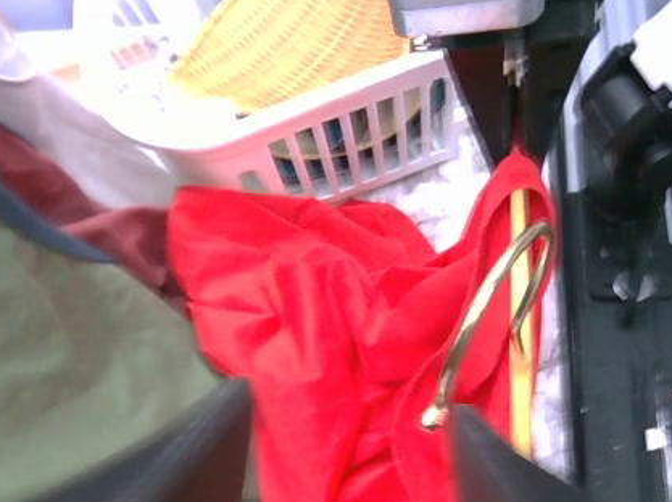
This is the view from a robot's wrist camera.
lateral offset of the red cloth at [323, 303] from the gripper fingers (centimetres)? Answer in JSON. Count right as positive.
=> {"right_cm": -2.9}
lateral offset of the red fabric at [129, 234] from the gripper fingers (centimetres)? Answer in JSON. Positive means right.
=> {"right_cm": -16.7}
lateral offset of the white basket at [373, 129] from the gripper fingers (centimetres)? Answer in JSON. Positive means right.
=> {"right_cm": 0.5}
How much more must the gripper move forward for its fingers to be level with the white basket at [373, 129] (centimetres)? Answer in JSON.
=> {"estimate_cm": 38.0}
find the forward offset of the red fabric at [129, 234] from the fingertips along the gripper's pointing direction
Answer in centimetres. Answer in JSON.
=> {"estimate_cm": 26.1}
